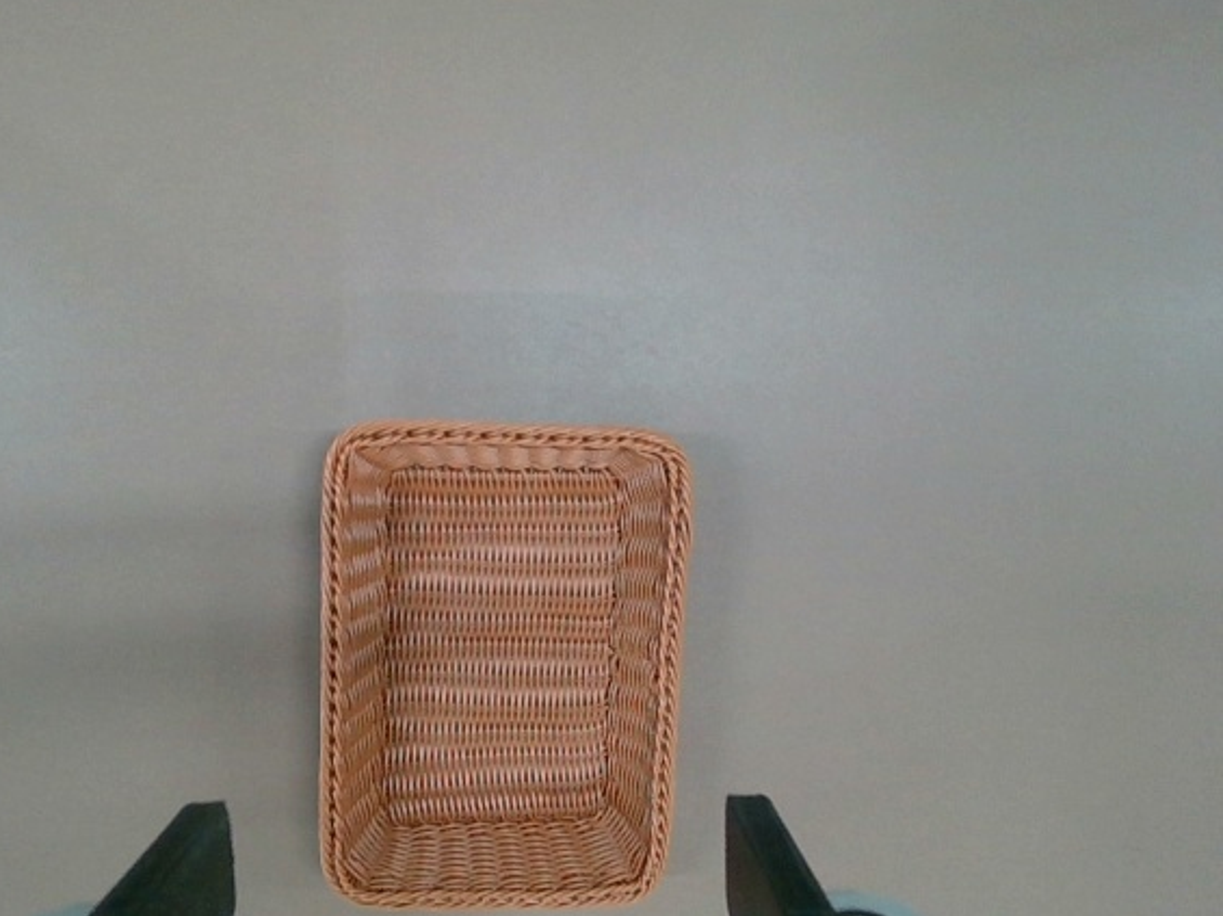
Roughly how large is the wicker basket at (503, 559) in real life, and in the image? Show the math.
Actual span ~ 33.8 cm
Edges: (503, 905), (507, 428)
Apparent span = sqrt((507 - 503)**2 + (905 - 428)**2) = 477 px
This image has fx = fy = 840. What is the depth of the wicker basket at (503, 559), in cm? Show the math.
Distance from the camera = focal length * actual span / apparent span = 840 * 33.8 / 477 = 59.5 cm
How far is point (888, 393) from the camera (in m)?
0.619
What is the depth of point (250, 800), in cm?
63.4
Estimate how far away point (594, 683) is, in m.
0.635
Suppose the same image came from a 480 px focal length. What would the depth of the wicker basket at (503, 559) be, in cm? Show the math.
Distance from the camera = focal length * actual span / apparent span = 480 * 33.8 / 477 = 34.0 cm
